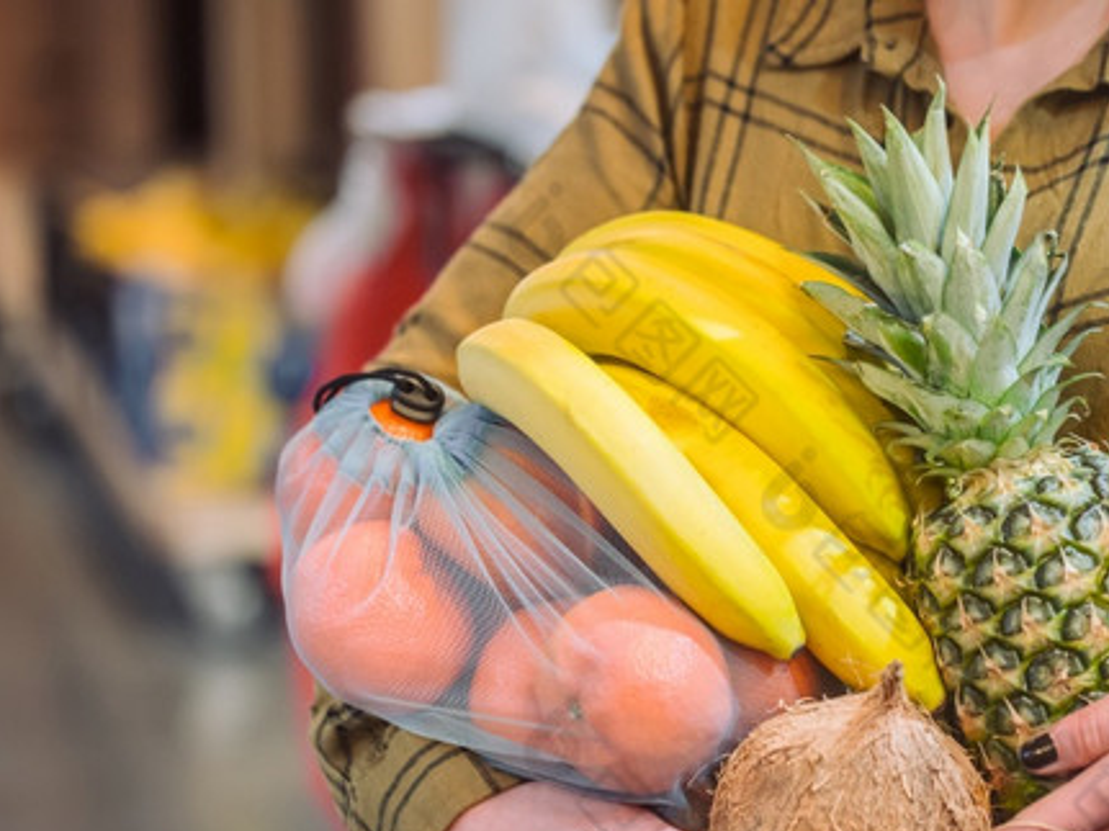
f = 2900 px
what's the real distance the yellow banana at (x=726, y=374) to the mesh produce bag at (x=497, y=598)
Around 0.5 ft.
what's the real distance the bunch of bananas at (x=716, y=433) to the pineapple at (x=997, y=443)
Around 0.4 ft.
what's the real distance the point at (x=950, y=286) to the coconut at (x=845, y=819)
Around 0.8 ft.
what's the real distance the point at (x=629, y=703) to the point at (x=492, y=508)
Around 0.4 ft.
